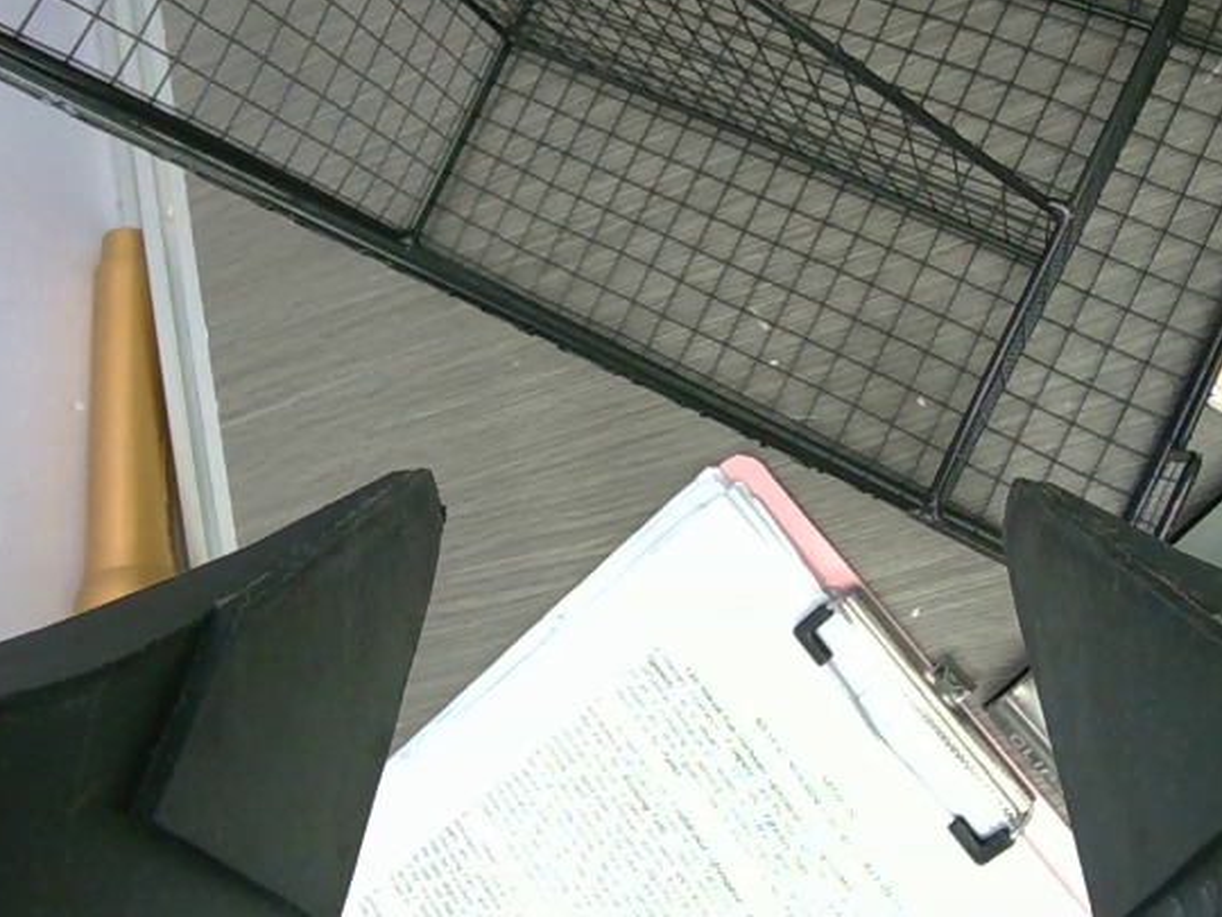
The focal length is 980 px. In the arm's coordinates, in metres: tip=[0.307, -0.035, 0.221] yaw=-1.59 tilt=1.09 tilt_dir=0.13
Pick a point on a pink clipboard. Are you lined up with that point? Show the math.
Pink clipboard: at (1044, 836)
Going straight down, the gripper lands at: (881, 537)
Gap right in the image: about 0.050 m
Gap up in the image: about -0.095 m
Image right, in the arm's axes = (cos(yaw), sin(yaw)) = (cos(-1.59), sin(-1.59)) = (-0.019, -1.000)
Image up, in the arm's axes = (-sin(yaw), cos(yaw)) = (1.000, -0.019)
Move = gap right * image right + gap up * image up = 0.050 * (-0.019, -1.000) + (-0.095) * (1.000, -0.019) = (-0.096, -0.048) m
New position = tip + move = (0.307, -0.035) + (-0.096, -0.048) = (0.211, -0.083) m
Length of the move = sqrt((-0.096)^2 + (-0.048)^2) = 0.107 m
Lined up (within 0.02 m)? 0.107 >= 0.02, so no
